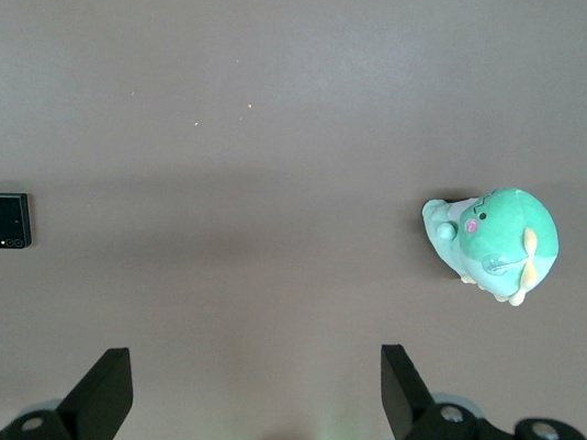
**Question:** Is the plush toy found on the right side of the jaws from the camera's view? Answer yes or no.
**Answer:** Yes.

**Question:** Along the gripper's pointing direction, would the plush toy lie beyond a 10 centimetres advance? Answer yes or no.
**Answer:** Yes.

